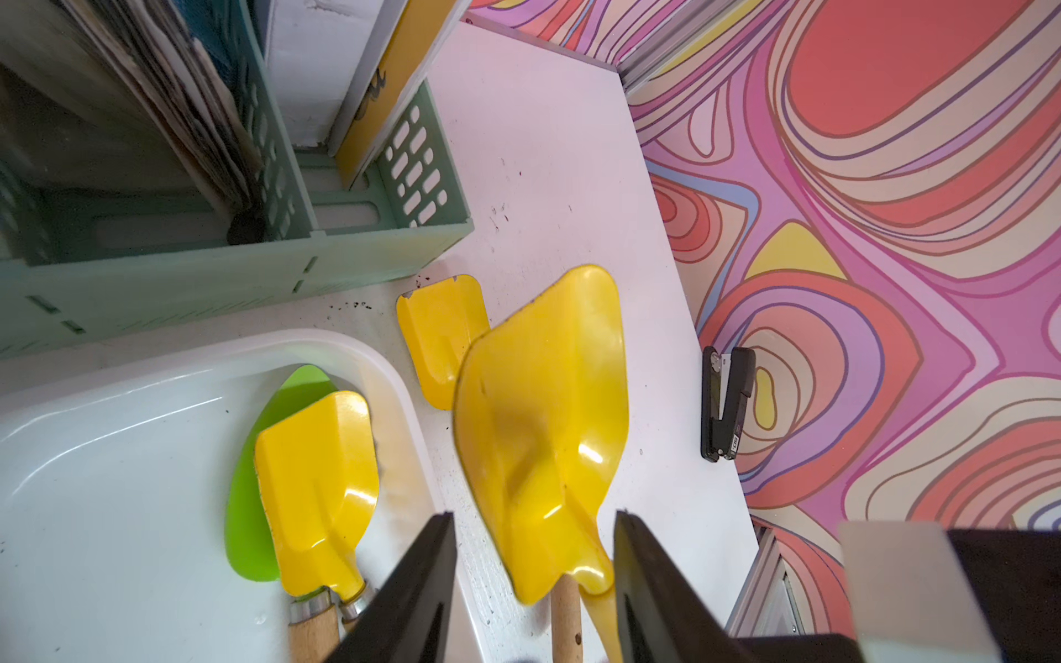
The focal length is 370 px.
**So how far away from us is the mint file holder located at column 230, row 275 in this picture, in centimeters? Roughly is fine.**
I'd estimate 15 cm.

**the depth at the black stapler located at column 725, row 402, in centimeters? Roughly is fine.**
52 cm from the camera.

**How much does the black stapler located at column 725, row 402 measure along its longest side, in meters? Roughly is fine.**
About 0.14 m, I think.

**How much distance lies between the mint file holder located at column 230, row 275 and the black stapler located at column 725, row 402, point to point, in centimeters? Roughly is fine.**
~55 cm

